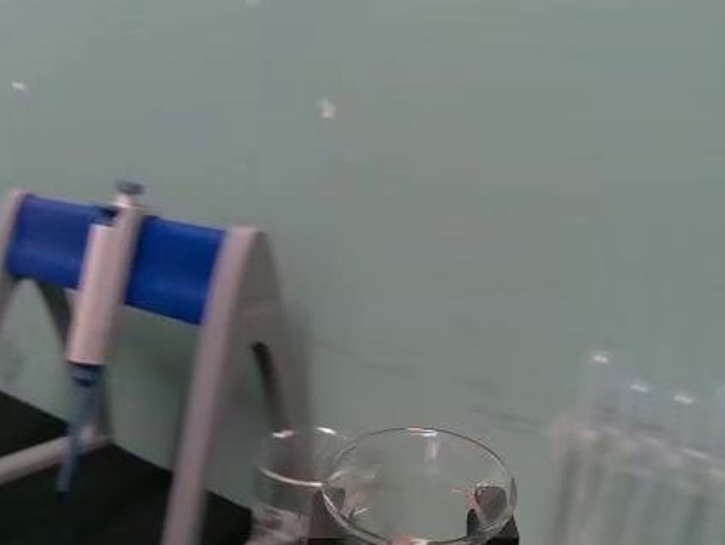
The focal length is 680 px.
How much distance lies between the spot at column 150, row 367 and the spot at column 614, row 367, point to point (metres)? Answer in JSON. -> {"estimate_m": 0.460}
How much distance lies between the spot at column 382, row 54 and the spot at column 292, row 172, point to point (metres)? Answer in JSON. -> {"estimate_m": 0.118}
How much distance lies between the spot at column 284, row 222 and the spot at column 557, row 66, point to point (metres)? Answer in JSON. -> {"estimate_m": 0.246}
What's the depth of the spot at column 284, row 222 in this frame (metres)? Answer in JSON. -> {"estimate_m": 0.555}
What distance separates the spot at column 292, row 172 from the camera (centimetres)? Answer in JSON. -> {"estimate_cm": 54.2}
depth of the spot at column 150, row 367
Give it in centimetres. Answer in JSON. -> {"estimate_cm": 68.2}
